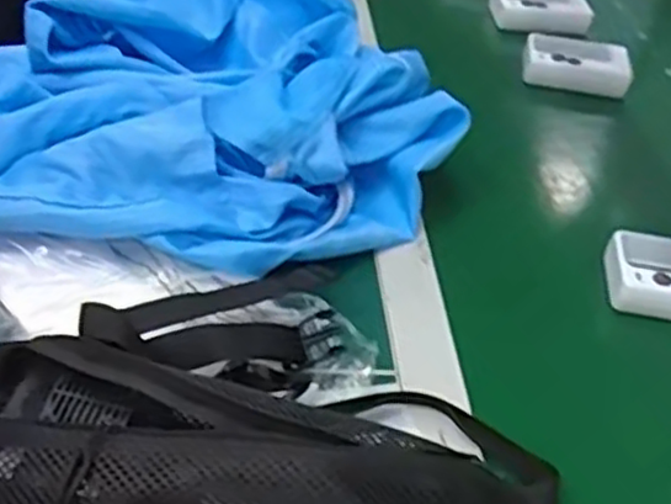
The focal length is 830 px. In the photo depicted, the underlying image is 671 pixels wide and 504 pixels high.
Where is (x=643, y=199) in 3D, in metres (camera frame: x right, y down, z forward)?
(0.296, -0.049, 0.845)

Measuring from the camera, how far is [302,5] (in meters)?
0.728

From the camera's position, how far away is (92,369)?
0.388 meters

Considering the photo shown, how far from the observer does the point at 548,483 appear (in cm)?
44.1

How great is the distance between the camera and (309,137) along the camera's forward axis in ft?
1.900

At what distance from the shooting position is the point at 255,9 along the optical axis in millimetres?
720

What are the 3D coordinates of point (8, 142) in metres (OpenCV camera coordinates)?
(-0.223, -0.074, 0.554)

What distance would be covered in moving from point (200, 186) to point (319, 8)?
253 millimetres

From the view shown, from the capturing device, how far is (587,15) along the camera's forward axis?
902 millimetres

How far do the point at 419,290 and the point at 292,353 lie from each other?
131mm

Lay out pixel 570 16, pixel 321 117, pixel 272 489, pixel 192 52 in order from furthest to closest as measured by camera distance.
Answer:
pixel 570 16 → pixel 192 52 → pixel 321 117 → pixel 272 489

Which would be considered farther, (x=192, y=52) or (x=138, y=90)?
(x=192, y=52)

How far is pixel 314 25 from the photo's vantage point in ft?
2.300

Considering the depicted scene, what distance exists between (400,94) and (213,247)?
0.206 m

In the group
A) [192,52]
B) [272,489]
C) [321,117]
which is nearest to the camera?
[272,489]

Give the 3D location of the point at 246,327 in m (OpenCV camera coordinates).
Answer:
(-0.052, 0.044, 0.475)

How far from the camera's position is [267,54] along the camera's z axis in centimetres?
68.8

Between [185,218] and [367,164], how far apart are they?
6.36 inches

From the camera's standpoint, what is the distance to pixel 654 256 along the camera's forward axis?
619 millimetres

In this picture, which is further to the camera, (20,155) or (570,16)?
(570,16)

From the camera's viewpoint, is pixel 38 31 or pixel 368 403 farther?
pixel 38 31

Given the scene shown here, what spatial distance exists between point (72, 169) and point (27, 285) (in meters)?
0.084

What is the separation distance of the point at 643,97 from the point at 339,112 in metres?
0.397
